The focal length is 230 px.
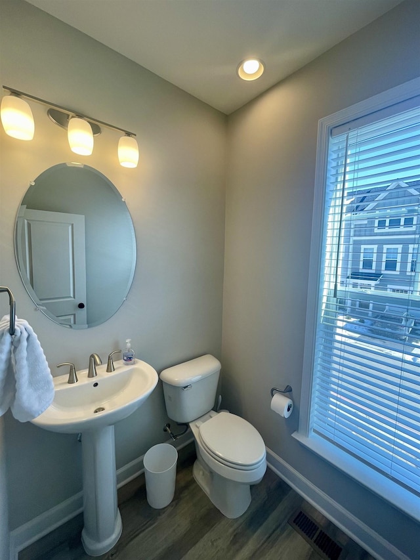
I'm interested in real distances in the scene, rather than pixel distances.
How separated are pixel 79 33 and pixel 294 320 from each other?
193 cm

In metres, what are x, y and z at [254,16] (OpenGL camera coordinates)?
(0.21, 1.22, -1.07)

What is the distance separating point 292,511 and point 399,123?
216 cm

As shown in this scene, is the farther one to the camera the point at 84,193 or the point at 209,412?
the point at 209,412

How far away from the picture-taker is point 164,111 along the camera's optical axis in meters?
1.48

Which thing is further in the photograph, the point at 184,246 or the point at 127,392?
the point at 184,246

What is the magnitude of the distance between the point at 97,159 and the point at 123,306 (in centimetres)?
84

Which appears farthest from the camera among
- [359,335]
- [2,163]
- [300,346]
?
[300,346]

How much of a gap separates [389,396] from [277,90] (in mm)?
1850

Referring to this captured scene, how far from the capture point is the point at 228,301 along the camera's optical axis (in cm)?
191

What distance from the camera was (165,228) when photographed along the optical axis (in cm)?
155

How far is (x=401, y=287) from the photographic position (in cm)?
105

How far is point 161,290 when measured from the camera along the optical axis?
1.57 m

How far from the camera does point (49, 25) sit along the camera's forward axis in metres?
1.07

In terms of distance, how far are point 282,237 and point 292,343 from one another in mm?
682

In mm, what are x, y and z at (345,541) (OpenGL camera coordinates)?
(721, -1390, -1222)

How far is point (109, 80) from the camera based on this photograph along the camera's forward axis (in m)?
1.26

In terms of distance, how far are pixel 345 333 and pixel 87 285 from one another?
146 centimetres

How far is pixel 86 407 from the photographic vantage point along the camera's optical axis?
1.20m

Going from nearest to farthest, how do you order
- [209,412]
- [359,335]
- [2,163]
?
[2,163] < [359,335] < [209,412]

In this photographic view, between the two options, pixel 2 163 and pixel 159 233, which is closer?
pixel 2 163

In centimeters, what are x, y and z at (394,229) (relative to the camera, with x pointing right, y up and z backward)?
(86, 24, -107)

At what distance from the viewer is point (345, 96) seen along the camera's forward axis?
1.18 metres
